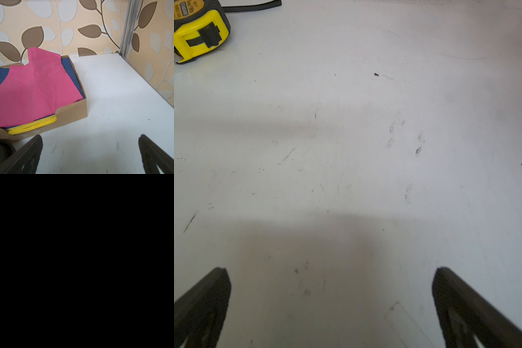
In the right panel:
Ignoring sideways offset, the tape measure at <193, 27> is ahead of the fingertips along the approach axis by 18.0 centimetres.
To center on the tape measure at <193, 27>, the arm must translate left.
